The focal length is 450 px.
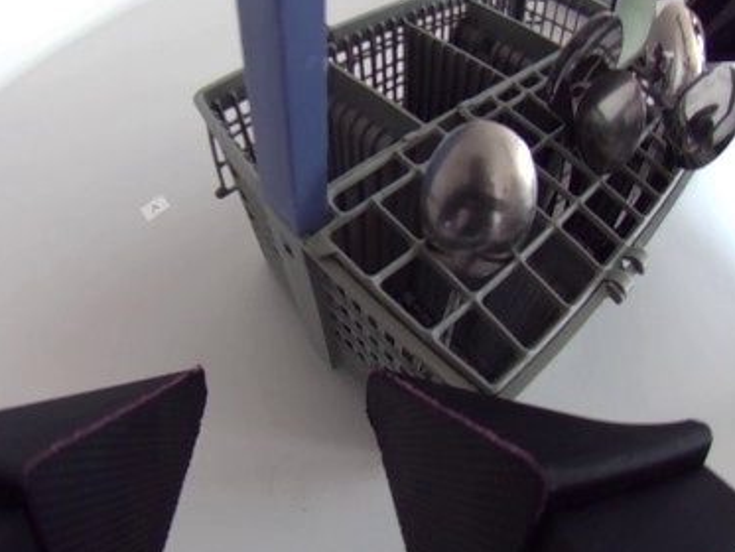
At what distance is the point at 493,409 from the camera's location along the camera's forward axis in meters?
0.077

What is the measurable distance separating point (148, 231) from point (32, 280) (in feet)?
0.315

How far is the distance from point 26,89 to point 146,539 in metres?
0.543

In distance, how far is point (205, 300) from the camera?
0.240m

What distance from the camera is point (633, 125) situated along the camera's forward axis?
5.24 inches

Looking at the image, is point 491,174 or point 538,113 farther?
point 538,113

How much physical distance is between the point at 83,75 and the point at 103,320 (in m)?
0.320

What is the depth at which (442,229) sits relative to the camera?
0.110m

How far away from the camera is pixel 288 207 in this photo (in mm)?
118

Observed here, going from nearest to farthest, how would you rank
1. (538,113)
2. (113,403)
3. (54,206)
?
(113,403) → (538,113) → (54,206)

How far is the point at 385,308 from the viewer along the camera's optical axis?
115 mm

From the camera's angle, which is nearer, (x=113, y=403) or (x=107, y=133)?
(x=113, y=403)

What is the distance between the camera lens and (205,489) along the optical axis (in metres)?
0.187

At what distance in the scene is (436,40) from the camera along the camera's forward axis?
0.600ft

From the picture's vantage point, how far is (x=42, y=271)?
25.0cm

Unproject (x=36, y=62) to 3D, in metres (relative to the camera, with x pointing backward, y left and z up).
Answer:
(-0.414, 0.418, 0.285)

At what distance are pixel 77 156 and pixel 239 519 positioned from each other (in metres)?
0.311

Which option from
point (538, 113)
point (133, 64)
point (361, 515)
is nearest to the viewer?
point (538, 113)

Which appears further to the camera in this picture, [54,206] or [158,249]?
[54,206]

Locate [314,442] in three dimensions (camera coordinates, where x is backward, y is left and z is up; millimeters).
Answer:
(-201, 23, -79)

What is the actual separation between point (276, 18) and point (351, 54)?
11.9 cm

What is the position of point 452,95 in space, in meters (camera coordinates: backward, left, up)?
(-0.195, -0.042, 0.083)

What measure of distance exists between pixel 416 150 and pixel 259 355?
0.447ft
